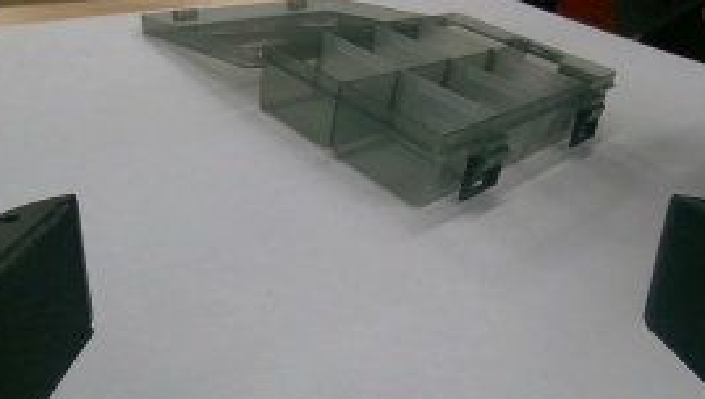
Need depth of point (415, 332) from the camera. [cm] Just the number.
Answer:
21.0
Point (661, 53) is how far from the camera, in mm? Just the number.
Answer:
608
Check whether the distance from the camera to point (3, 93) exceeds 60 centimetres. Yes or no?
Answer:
no
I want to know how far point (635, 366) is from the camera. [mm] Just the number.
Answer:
218
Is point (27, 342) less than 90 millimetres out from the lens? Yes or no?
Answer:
yes
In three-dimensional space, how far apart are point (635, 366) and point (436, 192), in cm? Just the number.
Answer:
11.1
